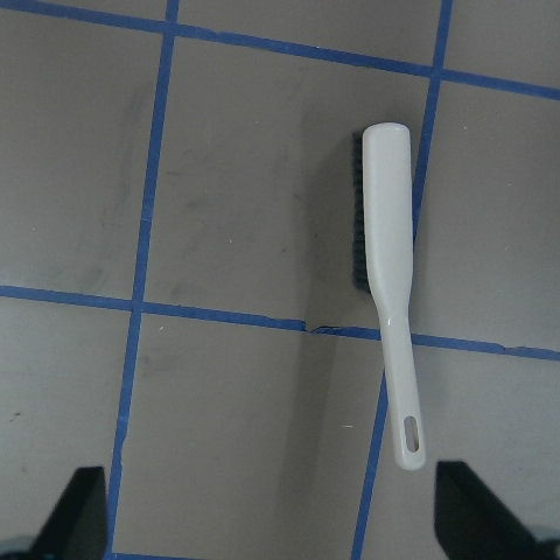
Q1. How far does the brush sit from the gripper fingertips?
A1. Around 12.3 inches, I'd say.

